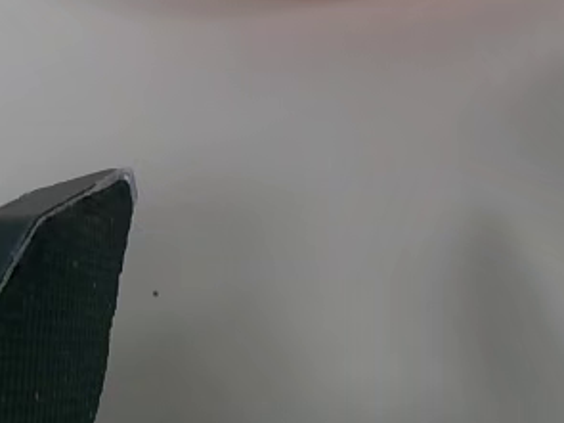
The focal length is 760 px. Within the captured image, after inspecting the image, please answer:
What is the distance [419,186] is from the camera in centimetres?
16.1

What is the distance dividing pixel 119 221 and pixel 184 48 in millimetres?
106

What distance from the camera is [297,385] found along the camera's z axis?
5.33 inches

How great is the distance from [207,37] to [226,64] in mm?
12

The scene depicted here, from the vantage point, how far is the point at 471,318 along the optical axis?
0.142m

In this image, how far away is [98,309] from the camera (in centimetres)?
8.9

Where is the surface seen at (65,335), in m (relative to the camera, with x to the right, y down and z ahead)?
(-0.022, 0.013, 0.081)

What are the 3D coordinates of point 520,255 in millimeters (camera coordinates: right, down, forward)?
(47, 9, 148)

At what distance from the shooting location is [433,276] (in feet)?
0.485

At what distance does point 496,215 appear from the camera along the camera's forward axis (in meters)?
0.155

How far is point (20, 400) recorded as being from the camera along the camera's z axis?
0.071 m

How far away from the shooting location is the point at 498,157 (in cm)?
16.3

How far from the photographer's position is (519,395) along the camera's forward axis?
0.433 feet

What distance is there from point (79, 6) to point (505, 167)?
12.3cm

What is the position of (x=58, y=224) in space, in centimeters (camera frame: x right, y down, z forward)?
(-2.3, 0.1, 8.0)

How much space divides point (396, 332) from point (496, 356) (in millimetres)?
18
